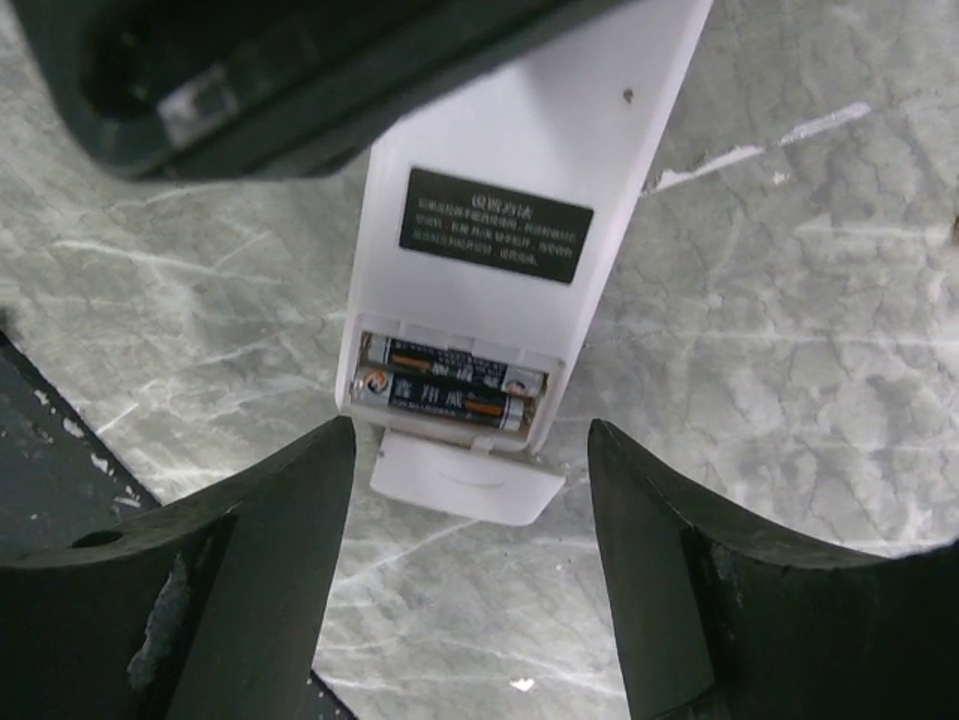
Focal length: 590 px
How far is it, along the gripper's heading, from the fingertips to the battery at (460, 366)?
approx. 0.6 centimeters

